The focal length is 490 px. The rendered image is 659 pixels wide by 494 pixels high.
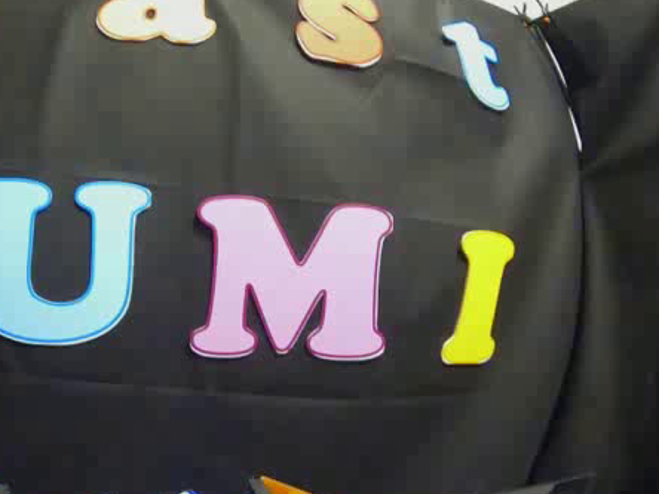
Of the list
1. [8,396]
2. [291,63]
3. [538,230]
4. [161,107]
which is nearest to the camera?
[8,396]

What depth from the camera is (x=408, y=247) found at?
3.051 feet

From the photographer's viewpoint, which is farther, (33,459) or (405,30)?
(405,30)

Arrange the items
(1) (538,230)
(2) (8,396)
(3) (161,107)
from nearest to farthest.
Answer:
(2) (8,396) < (3) (161,107) < (1) (538,230)

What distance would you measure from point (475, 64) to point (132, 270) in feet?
3.095

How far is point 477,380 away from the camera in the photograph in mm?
970

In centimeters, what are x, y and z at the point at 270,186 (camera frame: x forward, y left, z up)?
(84.5, 9.8, 12.1)

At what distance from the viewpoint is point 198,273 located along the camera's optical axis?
777 millimetres

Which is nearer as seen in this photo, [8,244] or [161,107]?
[8,244]

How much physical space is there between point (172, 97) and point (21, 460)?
0.777 meters

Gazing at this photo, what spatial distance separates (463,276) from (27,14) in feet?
3.375

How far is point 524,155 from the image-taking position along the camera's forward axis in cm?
108.5

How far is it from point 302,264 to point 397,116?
406 millimetres

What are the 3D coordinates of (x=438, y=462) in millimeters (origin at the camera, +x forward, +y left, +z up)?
(918, -268, -485)

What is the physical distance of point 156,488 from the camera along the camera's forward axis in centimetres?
69.6

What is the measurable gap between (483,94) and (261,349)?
818 millimetres

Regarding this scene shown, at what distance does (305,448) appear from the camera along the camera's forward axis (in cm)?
80.8

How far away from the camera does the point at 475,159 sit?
40.32 inches

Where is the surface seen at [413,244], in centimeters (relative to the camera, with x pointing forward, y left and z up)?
(93.5, -16.4, 0.8)

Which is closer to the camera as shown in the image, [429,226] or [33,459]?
[33,459]

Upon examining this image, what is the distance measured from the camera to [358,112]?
933mm

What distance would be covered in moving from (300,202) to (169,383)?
1.377ft

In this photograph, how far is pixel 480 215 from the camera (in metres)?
1.009
